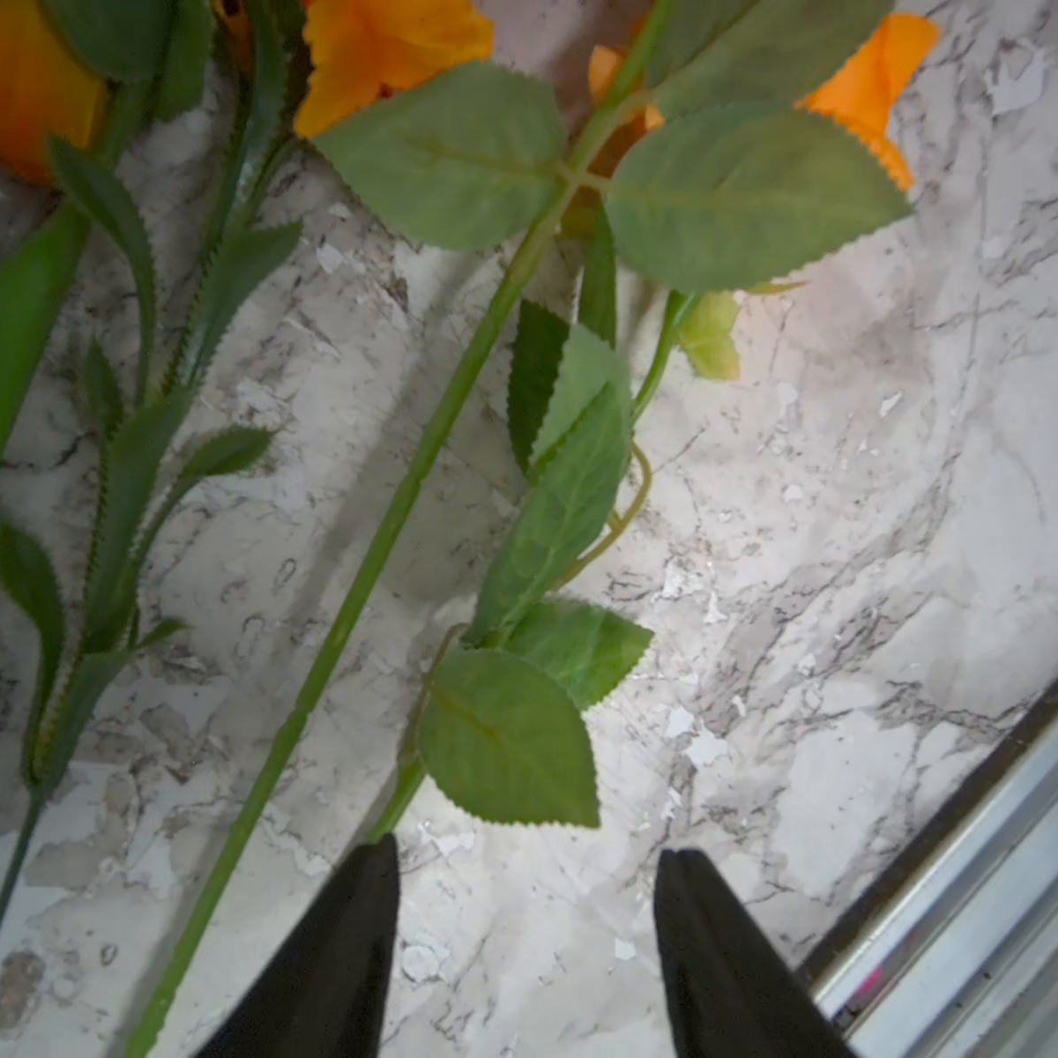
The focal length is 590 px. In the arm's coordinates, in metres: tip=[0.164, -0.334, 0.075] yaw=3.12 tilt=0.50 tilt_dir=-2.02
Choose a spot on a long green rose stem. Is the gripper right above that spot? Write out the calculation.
Long green rose stem: pixel (371, 567)
Spot straight below the gripper: (496, 804)
Offset right in the image ~ -0.025 m
Offset up in the image ~ 0.043 m
Image right, in the arm's axes = (cos(yaw), sin(yaw)) = (cos(3.12), sin(3.12)) = (-1.000, 0.022)
Image up, in the arm's axes = (-sin(yaw), cos(yaw)) = (-0.022, -1.000)
Move = offset right * image right + offset up * image up = -0.025 * (-1.000, 0.022) + 0.043 * (-0.022, -1.000) = (0.024, -0.044) m
New position = tip + move = (0.164, -0.334) + (0.024, -0.044) = (0.188, -0.378) m
Distance to move = sqrt(0.024**2 + (-0.044)**2) = 0.050 m
Lined up (within 0.02 m)? 0.050 >= 0.02, so no
